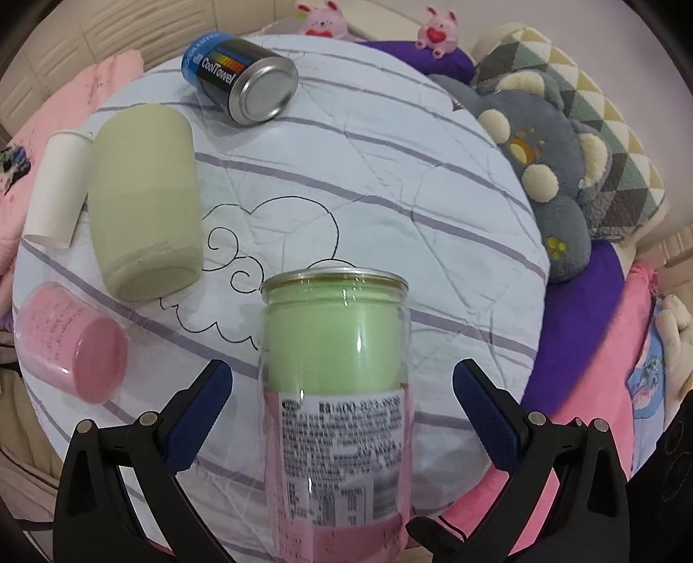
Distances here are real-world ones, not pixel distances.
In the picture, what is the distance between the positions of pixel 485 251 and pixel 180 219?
0.19 metres

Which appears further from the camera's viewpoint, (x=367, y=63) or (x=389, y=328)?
(x=367, y=63)

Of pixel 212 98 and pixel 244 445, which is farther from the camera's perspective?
pixel 212 98

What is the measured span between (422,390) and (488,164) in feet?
0.66

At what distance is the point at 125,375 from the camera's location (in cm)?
12.4

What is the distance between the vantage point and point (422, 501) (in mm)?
122

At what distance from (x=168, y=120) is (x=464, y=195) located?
8.39 inches

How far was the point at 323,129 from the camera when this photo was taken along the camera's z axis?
0.19 m

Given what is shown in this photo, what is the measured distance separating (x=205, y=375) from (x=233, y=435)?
0.06m

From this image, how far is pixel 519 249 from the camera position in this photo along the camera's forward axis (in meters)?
0.18

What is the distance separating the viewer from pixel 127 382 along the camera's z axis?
123 mm

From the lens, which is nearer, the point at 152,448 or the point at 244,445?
the point at 152,448

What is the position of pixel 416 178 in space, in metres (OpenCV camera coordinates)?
(0.057, -0.079, 0.182)

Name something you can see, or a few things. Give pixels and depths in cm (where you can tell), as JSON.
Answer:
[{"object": "striped cloth", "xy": [390, 195], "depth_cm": 17.6}, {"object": "clear cup", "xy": [338, 389]}]

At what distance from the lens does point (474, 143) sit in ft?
0.67

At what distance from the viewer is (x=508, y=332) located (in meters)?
0.16

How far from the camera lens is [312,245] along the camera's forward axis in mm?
160

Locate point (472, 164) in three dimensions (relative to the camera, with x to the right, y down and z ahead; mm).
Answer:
(115, -105, 195)
